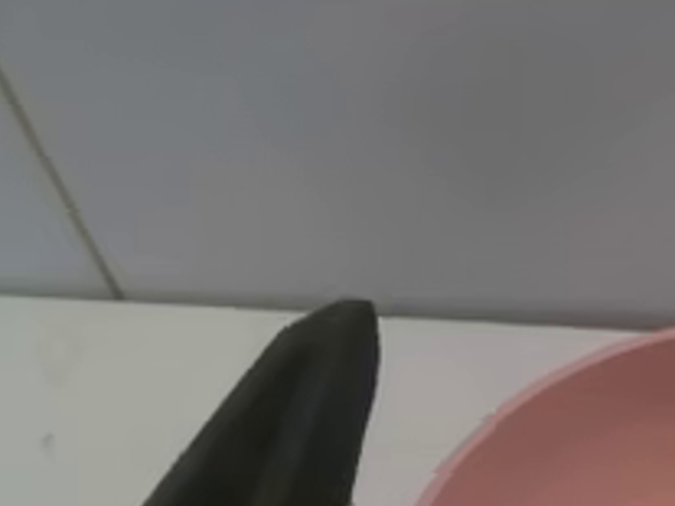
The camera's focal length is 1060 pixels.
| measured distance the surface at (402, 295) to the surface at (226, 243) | 5.6 cm |
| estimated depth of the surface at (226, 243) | 34.9 cm |
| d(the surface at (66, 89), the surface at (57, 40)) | 1.6 cm |
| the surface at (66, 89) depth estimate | 32.3 cm |
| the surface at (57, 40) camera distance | 31.2 cm |
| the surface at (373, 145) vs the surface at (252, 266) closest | The surface at (373, 145) |
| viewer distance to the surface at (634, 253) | 30.1 cm |
